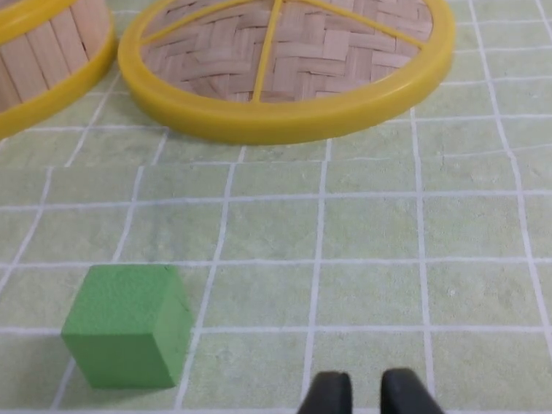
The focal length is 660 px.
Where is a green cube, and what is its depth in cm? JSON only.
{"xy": [126, 326], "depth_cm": 23.4}
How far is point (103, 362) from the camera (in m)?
0.245
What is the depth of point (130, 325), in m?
0.234
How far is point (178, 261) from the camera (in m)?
0.304
